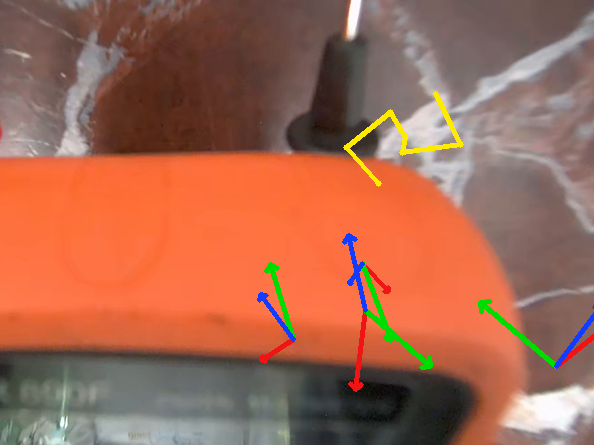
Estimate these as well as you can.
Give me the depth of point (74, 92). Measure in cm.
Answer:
Close to 10.4 cm.
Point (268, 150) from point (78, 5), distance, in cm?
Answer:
6.0 cm
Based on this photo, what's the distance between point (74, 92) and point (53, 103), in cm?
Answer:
Somewhere around 0.7 cm.
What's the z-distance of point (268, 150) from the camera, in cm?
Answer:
I'd estimate 12.5 cm.
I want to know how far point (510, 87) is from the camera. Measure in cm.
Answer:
Depth: 13.3 cm.
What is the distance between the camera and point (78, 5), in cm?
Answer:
Its depth is about 9.5 cm.
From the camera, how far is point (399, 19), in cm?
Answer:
Roughly 11.7 cm from the viewpoint.
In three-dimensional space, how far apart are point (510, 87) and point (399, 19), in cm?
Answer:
About 3.4 cm, straight-line.
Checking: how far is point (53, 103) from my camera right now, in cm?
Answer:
Point (53, 103) sits about 10.4 cm away.
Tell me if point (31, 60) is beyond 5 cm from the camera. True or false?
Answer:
true
